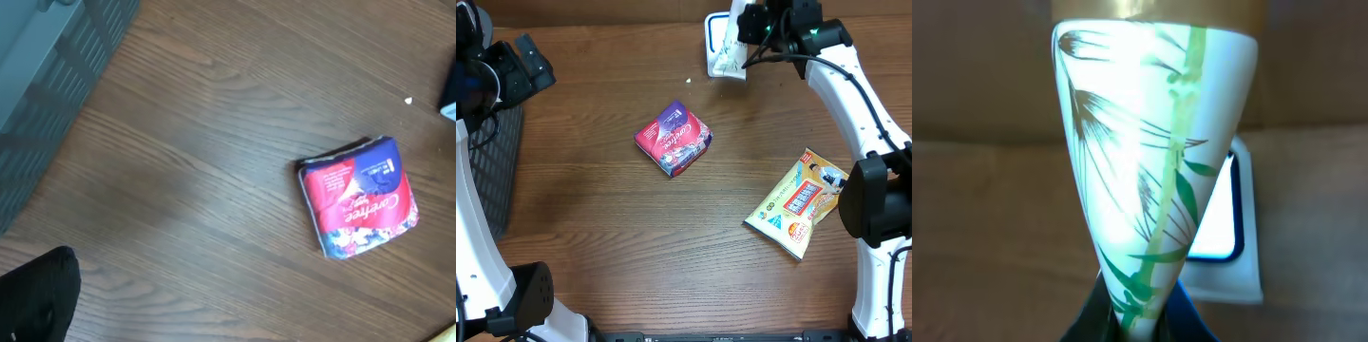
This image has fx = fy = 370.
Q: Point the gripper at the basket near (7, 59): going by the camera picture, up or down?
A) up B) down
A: A
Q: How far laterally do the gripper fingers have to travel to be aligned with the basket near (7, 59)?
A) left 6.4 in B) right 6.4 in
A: A
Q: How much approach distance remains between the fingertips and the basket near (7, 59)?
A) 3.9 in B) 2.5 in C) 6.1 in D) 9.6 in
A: C
